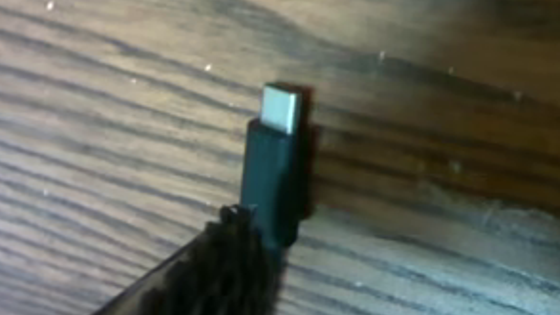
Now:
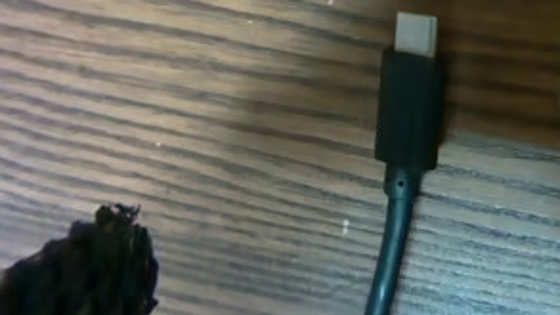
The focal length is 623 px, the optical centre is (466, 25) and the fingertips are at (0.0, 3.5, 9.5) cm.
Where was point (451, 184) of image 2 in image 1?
[315, 258]
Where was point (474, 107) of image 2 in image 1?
[339, 184]
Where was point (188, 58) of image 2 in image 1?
[75, 111]
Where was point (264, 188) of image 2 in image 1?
[141, 245]
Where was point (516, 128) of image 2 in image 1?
[379, 208]
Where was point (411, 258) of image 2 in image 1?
out of view
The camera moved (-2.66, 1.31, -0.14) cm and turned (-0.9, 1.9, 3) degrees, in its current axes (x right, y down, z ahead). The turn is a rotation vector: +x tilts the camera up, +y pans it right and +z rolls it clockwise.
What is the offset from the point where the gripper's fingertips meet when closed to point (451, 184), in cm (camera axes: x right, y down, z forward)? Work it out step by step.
Match in image 1: (315, 258)
Lens distortion: small
Without the rotation = (315, 258) rotated by (0.9, -1.9, -3) degrees = (306, 257)
Shift in x = 306 - 451 = -145 px
Pixels from centre = 306 - 466 = -160 px
Depth = (focal length * move right - pixels from centre * move ahead) / shift = (623 * (-2.66) - (-160) * (-0.14)) / (-145) = (-1657.18 - 22.4) / (-145) = -1679.58 / (-145) = 11.6 cm
Right of the camera = (x - centre x) * depth / focal length = (451 - 466) * 11.6 / 623 = -0.3 cm
Down from the camera = (y - centre y) * depth / focal length = (184 - 25) * 11.6 / 623 = 3.0 cm
Offset = (right, down, depth) - fingertips = (-0.3, 3.0, 11.6) - (0.0, 3.5, 9.5) = (-0.3, -0.5, 2.1) cm
Would closing now pinch that exact spot? no
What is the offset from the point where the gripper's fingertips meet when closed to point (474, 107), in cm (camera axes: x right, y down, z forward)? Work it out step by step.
Match in image 1: (339, 184)
Lens distortion: small
Without the rotation = (339, 184) rotated by (0.9, -1.9, -3) degrees = (326, 182)
Shift in x = 326 - 474 = -148 px
Pixels from centre = 326 - 466 = -140 px
Depth = (focal length * move right - pixels from centre * move ahead) / shift = (623 * (-2.66) - (-140) * (-0.14)) / (-148) = (-1657.18 - 19.6) / (-148) = -1676.78 / (-148) = 11.3 cm
Right of the camera = (x - centre x) * depth / focal length = (474 - 466) * 11.3 / 623 = 0.1 cm
Down from the camera = (y - centre y) * depth / focal length = (107 - 25) * 11.3 / 623 = 1.5 cm
Offset = (right, down, depth) - fingertips = (0.1, 1.5, 11.3) - (0.0, 3.5, 9.5) = (0.1, -2.0, 1.8) cm
Would closing now pinch that exact spot? no
